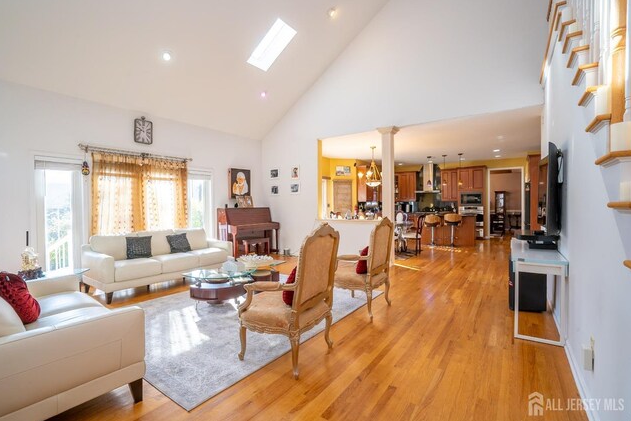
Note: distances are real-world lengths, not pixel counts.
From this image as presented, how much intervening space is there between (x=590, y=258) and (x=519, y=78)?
3858mm

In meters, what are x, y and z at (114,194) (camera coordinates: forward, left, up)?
(5.02, 3.37, 0.27)

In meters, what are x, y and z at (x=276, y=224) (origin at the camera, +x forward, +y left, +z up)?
(7.18, 0.93, -0.34)

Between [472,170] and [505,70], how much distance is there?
18.7 ft

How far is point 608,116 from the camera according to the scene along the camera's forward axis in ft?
4.69

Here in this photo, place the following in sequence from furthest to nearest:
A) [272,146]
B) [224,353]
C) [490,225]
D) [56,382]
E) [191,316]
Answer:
[490,225], [272,146], [191,316], [224,353], [56,382]

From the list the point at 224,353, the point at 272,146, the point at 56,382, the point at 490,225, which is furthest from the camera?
the point at 490,225

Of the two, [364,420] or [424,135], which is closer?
[364,420]

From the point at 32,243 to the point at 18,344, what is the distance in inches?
145

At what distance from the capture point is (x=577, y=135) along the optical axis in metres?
2.33

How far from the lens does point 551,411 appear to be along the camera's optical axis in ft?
6.07

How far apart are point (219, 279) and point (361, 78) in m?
4.85

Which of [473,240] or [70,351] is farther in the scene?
[473,240]

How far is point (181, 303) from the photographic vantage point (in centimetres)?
378

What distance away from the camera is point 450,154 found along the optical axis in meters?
9.02

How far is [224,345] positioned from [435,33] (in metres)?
5.83

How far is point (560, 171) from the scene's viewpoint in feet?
9.47

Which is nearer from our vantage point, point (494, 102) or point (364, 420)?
point (364, 420)

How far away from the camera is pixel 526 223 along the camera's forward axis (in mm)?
6760

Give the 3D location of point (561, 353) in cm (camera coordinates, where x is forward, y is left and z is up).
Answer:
(252, -205, -119)

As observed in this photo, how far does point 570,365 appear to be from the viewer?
2326mm

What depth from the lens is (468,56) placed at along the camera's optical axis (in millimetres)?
5021

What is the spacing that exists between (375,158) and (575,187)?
7.71 metres
